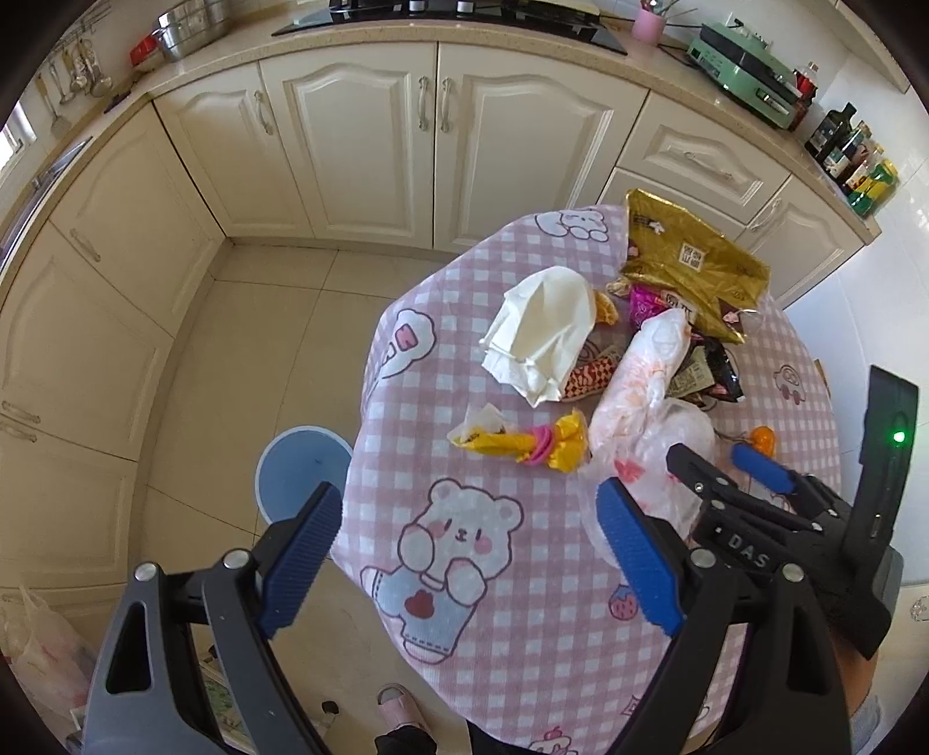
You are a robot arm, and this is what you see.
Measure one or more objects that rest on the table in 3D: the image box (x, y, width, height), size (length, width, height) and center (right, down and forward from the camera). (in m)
yellow plastic wrapper: [448, 405, 140, 68], [0.087, 0.040, 0.033], [0.036, 0.040, 0.234] m

